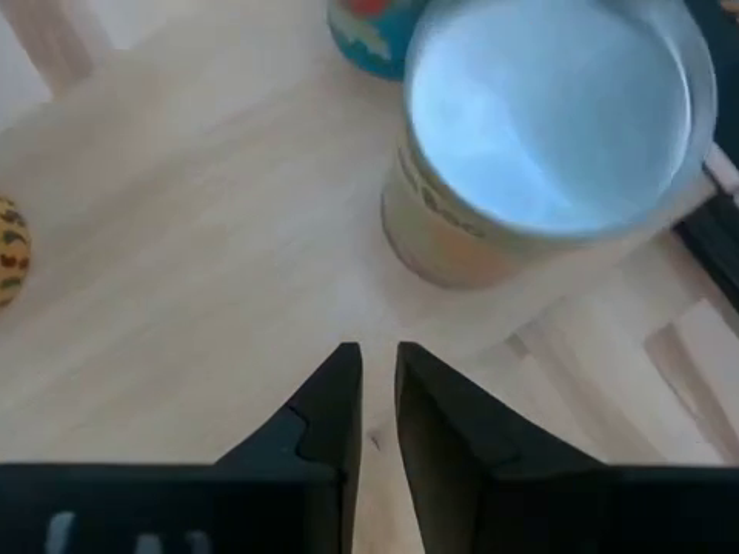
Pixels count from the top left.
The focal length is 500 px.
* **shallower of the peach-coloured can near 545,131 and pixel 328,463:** pixel 328,463
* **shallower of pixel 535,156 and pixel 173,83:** pixel 535,156
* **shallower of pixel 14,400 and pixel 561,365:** pixel 14,400
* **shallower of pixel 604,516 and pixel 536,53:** pixel 604,516
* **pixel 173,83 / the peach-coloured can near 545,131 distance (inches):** 6.7
